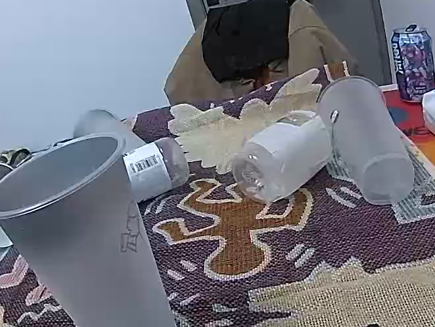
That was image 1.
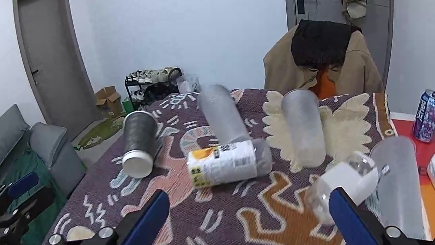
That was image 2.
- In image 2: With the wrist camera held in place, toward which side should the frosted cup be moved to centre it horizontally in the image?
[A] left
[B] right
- [A] left
